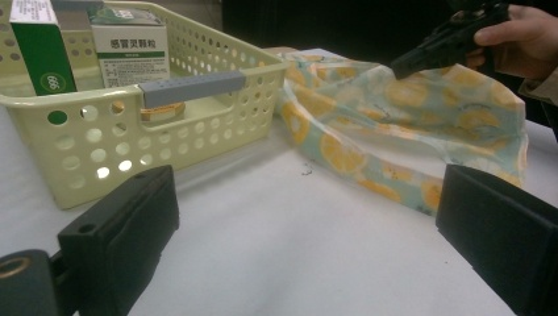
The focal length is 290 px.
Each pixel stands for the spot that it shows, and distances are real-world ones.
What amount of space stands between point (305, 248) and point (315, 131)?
12.6 cm

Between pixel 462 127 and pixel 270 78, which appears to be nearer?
pixel 270 78

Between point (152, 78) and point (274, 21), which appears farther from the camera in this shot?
point (274, 21)

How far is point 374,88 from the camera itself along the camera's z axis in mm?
375

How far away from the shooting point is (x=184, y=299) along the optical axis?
0.509 ft

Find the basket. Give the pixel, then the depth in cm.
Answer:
[65, 112], 15.4 cm

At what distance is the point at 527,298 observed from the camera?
0.06 metres

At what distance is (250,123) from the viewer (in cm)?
27.5

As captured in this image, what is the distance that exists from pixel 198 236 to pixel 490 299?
195 millimetres

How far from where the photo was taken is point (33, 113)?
14.6cm

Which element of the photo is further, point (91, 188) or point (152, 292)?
point (91, 188)

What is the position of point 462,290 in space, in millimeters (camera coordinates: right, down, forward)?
(120, 86, 185)

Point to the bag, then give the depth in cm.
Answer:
(407, 99), 36.0 cm

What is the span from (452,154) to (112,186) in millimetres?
315

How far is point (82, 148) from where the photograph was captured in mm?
173

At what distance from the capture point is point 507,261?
0.07 m

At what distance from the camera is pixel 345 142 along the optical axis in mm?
267

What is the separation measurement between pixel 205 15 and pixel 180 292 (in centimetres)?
168.8

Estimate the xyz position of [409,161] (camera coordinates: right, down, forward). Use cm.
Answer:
(13.9, 0.3, 30.4)
